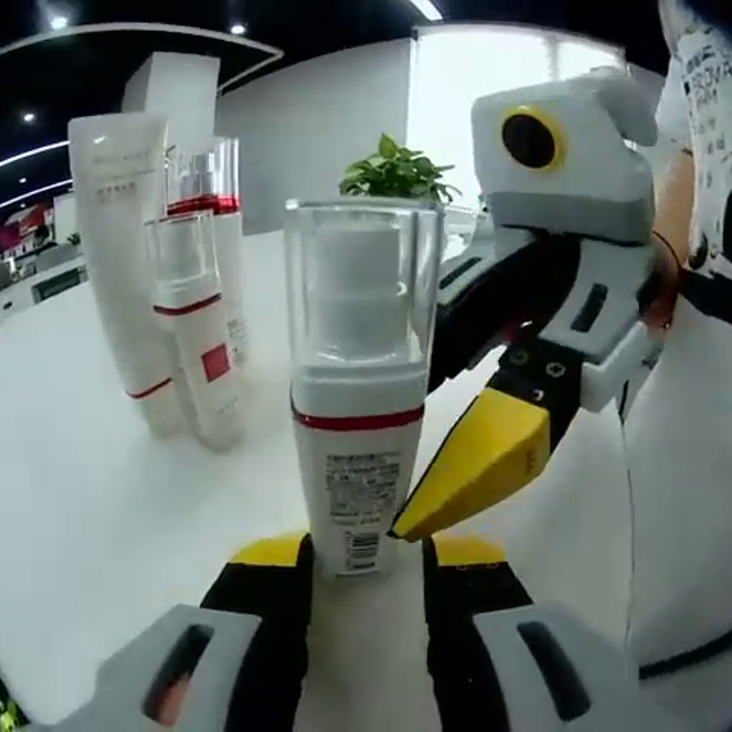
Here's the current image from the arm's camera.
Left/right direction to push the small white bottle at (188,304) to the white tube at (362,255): right.
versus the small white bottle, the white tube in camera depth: closer
